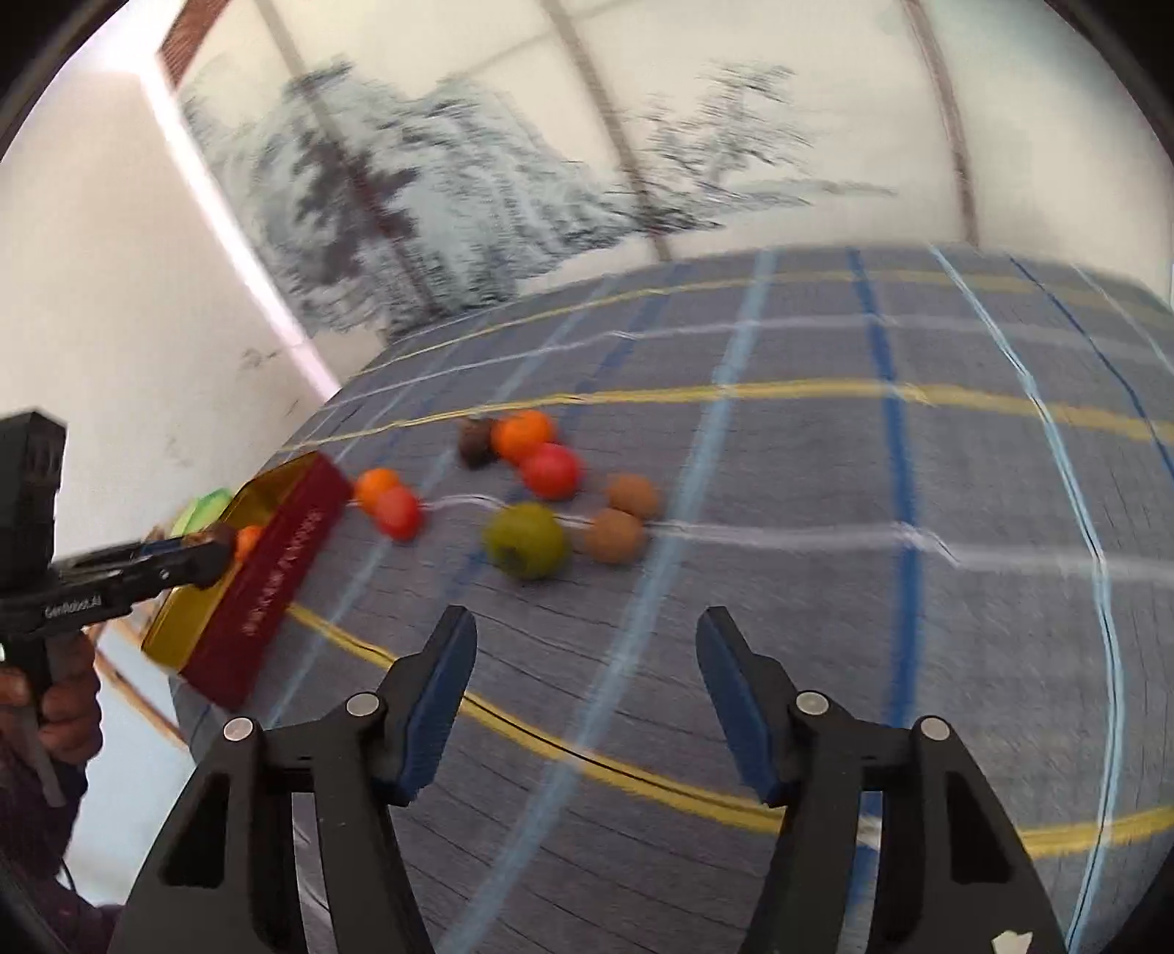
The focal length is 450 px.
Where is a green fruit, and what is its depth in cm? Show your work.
Location: (523, 538)
Opposite edges: (487, 555), (563, 529)
Span in the image = sqrt((563 - 487)^2 + (555 - 529)^2) = 80 px
True span: about 3.7 cm
Distance = focal length * true span / span in the image = 450 * 3.7 / 80 = 20.8 cm
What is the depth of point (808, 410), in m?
0.226
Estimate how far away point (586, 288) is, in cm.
56.2
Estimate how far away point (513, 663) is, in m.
0.181
